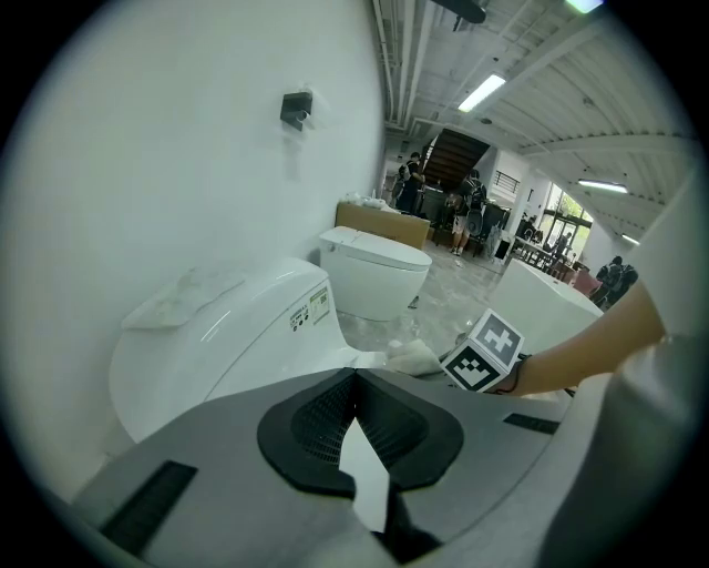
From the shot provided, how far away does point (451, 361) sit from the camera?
18.9 cm

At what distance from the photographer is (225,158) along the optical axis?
0.32 m

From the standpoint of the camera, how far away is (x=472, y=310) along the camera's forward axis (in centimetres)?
147.4

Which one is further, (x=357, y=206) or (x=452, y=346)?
(x=357, y=206)

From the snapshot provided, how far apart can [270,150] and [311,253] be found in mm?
715

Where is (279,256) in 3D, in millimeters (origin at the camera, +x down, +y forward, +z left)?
(-128, 753, 354)

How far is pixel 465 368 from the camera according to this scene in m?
0.17

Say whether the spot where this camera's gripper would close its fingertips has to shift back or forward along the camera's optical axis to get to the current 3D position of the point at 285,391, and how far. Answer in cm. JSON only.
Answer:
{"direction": "back", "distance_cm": 3.8}

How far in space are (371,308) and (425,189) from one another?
4.00 metres

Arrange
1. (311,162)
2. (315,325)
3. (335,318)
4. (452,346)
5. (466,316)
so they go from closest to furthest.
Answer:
(315,325)
(335,318)
(311,162)
(452,346)
(466,316)

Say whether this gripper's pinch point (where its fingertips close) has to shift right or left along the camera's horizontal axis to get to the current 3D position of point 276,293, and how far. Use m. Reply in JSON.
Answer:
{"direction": "left", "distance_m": 0.115}

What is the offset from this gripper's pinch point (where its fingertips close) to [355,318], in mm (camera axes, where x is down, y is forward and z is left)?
(193, 1040, 1)

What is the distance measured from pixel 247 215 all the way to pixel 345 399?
608mm

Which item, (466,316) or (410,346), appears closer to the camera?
(410,346)

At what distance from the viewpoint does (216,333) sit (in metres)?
0.14

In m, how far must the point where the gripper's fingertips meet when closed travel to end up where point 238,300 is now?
0.16

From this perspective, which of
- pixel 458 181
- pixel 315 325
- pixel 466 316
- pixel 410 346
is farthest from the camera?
pixel 458 181

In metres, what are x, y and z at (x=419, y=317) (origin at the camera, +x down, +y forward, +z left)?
(0.271, 1.258, -0.515)

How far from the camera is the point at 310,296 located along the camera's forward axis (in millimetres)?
296

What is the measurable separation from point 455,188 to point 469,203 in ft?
6.66

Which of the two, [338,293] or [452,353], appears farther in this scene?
[338,293]

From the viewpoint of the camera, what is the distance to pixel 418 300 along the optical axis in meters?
1.46

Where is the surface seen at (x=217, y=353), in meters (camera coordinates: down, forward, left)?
(0.070, 0.134, 0.137)

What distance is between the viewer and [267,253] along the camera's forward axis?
2.156ft

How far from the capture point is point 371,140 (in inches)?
83.05

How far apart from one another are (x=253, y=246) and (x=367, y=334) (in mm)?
810

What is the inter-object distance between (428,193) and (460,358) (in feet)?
14.96
